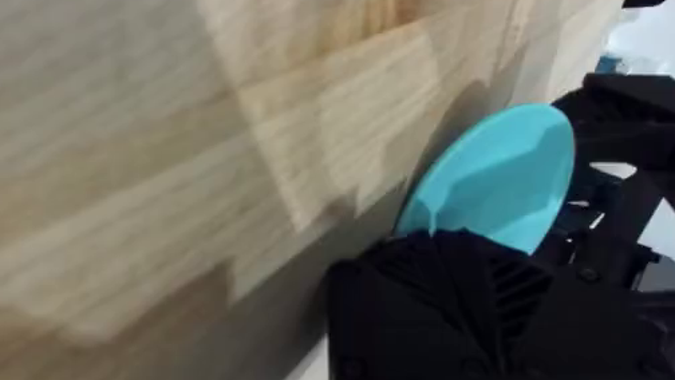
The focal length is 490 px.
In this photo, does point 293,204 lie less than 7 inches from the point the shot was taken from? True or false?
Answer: true
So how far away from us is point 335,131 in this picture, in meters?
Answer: 0.122
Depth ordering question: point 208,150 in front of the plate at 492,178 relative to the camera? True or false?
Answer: true
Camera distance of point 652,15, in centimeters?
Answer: 220.2
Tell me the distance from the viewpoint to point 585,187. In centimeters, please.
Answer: 171.7
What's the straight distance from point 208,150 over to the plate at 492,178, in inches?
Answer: 5.9
